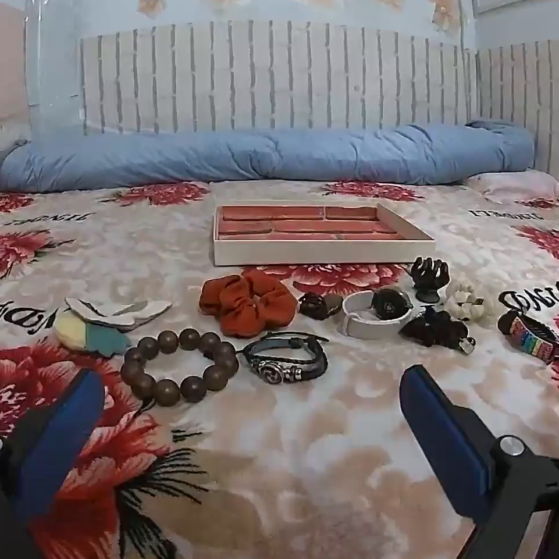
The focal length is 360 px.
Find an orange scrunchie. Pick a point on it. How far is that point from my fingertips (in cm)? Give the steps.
Where the fingertips would meet: pixel (249, 363), depth ≈ 13.1 cm
Orange scrunchie: pixel (251, 302), depth ≈ 34.6 cm
Ahead = object depth − fingertip depth = 34.6 − 13.1 = 21.5 cm
Right of the fingertips ≈ 0.2 cm
Down from the fingertips ≈ -0.3 cm
Straight-line distance = √(ahead² + right² + down²) = √(21.5² + 0.2² + (-0.3)²) = 21.5 cm
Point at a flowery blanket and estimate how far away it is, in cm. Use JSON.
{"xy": [261, 517], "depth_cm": 15.2}
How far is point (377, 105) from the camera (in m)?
1.385
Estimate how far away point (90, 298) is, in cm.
39.2
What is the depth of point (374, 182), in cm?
106.9
